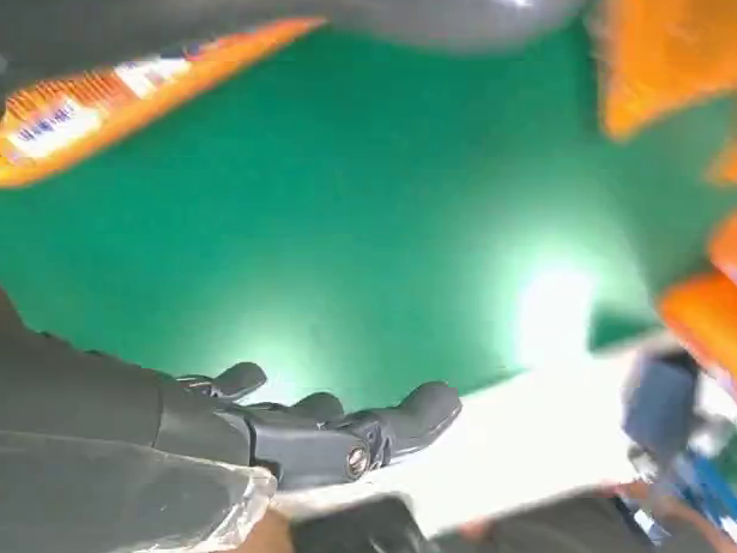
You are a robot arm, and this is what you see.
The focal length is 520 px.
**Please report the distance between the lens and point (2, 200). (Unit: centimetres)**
31.5 centimetres.

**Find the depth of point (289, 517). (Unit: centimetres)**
86.1 centimetres.

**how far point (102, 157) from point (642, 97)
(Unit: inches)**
14.2 inches.

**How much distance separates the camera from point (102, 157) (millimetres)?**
313 millimetres.

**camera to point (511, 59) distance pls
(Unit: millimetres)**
341 millimetres.

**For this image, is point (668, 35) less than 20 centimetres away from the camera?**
No.

